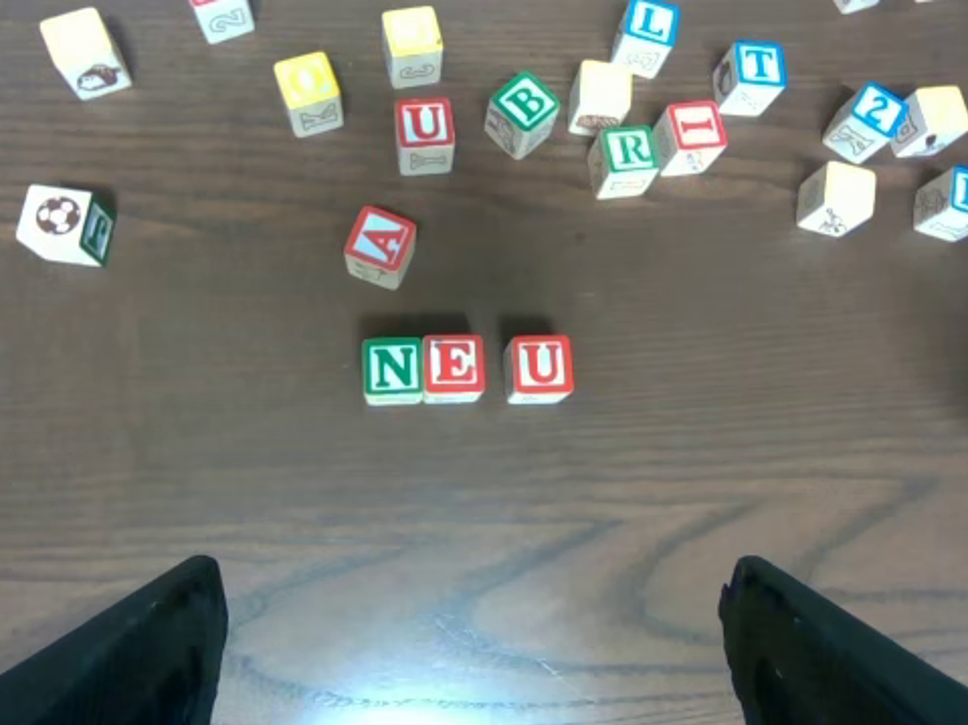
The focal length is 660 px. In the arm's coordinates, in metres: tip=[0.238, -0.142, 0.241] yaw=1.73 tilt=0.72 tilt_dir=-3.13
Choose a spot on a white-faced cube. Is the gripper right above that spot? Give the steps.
White-faced cube: pixel (956, 202)
Going straight down, the gripper lands at: (402, 550)
Error right in the picture ≈ 0.316 m
Error up in the picture ≈ 0.200 m
Picture right, in the arm's axes = (cos(yaw), sin(yaw)) = (cos(1.73), sin(1.73)) = (-0.159, 0.987)
Picture up, in the arm's axes = (-sin(yaw), cos(yaw)) = (-0.987, -0.159)
Move = error right × picture right + error up × picture up = 0.316 × (-0.159, 0.987) + 0.200 × (-0.987, -0.159) = (-0.248, 0.280) m
New position = tip + move = (0.238, -0.142) + (-0.248, 0.280) = (-0.010, 0.138) m
Length of the move = √((-0.248)² + 0.280²) = 0.374 m
Lined up (within 0.02 m)? 0.374 ≥ 0.02, so no
